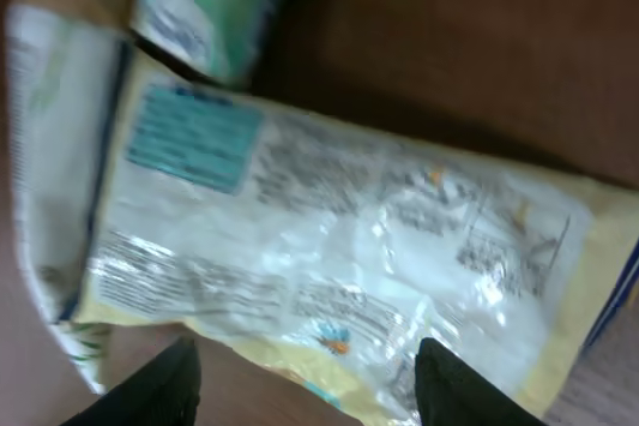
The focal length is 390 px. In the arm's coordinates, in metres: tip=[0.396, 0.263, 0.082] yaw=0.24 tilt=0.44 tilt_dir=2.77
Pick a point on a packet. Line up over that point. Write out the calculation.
Packet: at (347, 241)
Where the gripper would land: (357, 285)
Offset right in the image ~ -0.004 m
Offset up in the image ~ 0.017 m
Image right, in the arm's axes = (cos(yaw), sin(yaw)) = (cos(0.24), sin(0.24)) = (0.971, 0.238)
Image up, in the arm's axes = (-sin(yaw), cos(yaw)) = (-0.238, 0.971)
Move = offset right * image right + offset up * image up = -0.004 * (0.971, 0.238) + 0.017 * (-0.238, 0.971) = (-0.008, 0.016) m
Target = tip + move = (0.396, 0.263) + (-0.008, 0.016) = (0.388, 0.279) m
Length of the move = sqrt((-0.008)**2 + 0.016**2) = 0.018 m
Lined up already (within 0.02 m)? 0.018 < 0.02, so yes
